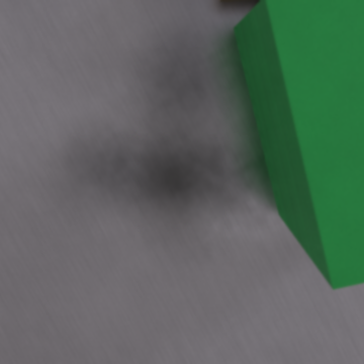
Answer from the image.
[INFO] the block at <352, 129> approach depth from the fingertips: 6.1 cm.
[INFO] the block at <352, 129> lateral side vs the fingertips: Right.
